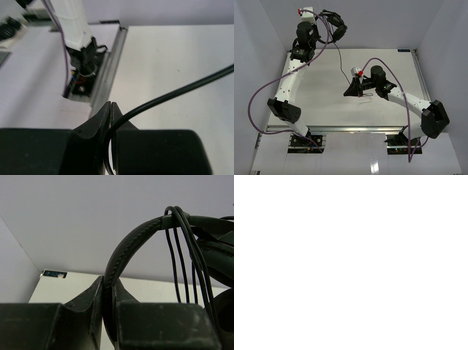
Q1. How far off is pixel (108, 74) from whoever took this picture?
A1. around 51.8 centimetres

Q2. How far off is pixel (39, 73) from whoever took this picture?
A2. around 57.4 centimetres

Q3. How far off is pixel (181, 60) from whoever took this picture?
A3. around 48.8 centimetres

Q4. How far off is pixel (14, 114) from whoever took this picture?
A4. around 48.0 centimetres

Q5. How far off is pixel (11, 50) from whoever took this picture?
A5. around 70.3 centimetres

Q6. How far off is pixel (187, 115) from whoever took this picture?
A6. around 38.0 centimetres

Q7. What distance separates pixel (11, 50) from pixel (39, 73)?
A7. around 28.1 centimetres

